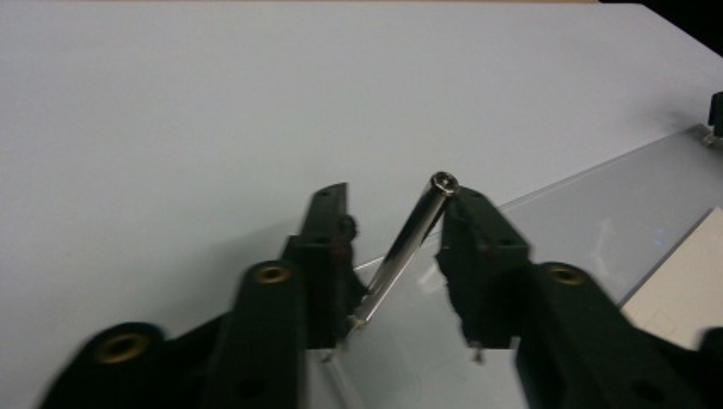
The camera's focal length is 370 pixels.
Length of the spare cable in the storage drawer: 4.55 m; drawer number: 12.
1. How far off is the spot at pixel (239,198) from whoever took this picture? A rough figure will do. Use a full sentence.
The image puts the spot at pixel (239,198) at a depth of 14cm.
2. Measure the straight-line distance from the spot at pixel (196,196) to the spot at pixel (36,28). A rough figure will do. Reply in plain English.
Straight-line distance, the spot at pixel (196,196) to the spot at pixel (36,28): 12cm.
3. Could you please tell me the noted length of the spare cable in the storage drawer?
4.55 m
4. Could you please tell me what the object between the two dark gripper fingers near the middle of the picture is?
It is a shiny, slender metal rod.
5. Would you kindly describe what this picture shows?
A black two-fingered gripper is positioned around a shiny metal piece above a pale surface with a clear, glossy sheet on it.
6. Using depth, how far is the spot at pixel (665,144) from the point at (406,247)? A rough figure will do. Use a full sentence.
The distance of the spot at pixel (665,144) from the point at (406,247) is about 27cm.
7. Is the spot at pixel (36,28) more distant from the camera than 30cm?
no
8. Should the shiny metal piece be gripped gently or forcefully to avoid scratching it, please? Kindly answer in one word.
Gently
